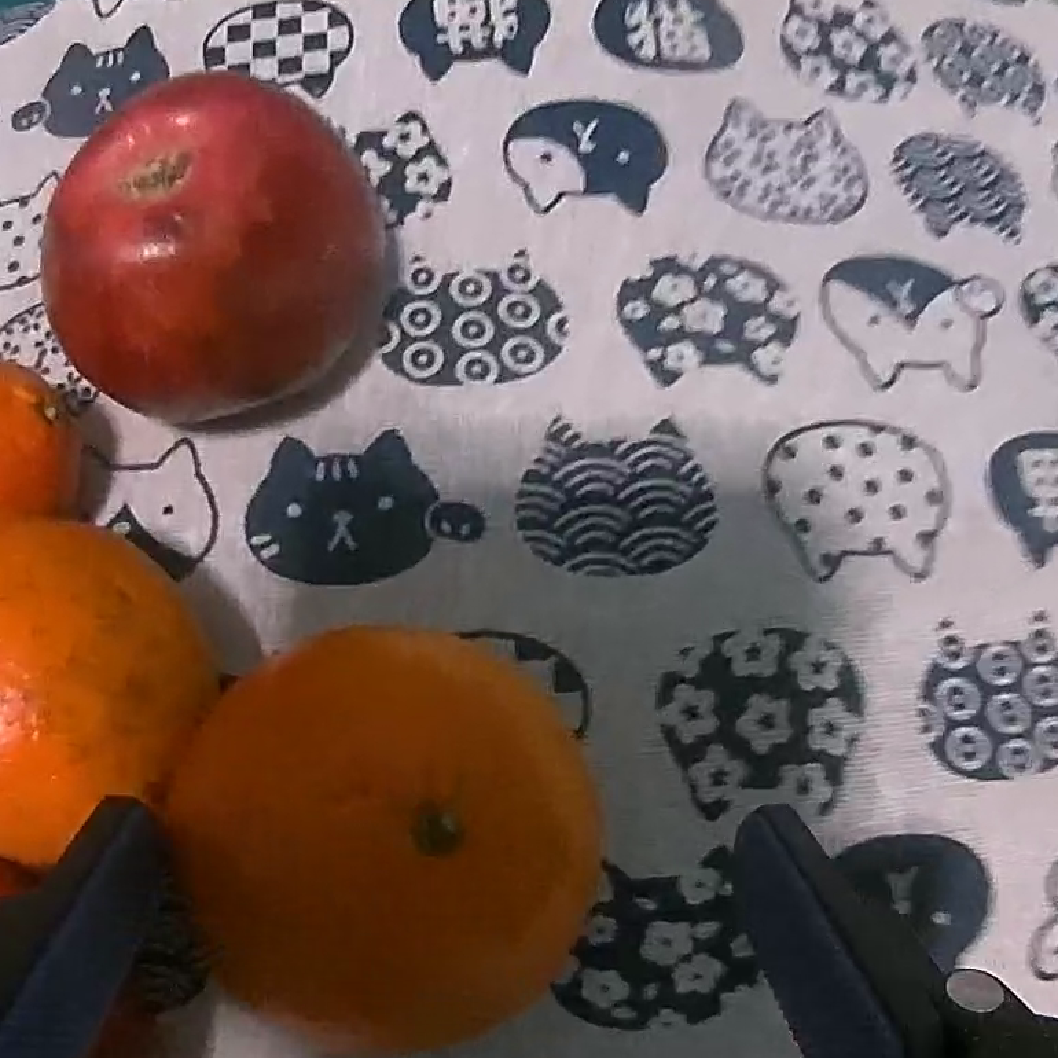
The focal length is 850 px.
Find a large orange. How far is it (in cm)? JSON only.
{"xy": [386, 840], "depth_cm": 10.2}
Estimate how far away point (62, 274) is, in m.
0.14
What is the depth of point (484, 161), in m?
0.19
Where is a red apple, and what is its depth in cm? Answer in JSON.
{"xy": [215, 249], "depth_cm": 13.0}
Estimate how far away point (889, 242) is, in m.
0.17
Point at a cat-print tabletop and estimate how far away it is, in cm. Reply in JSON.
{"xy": [963, 531], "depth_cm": 15.6}
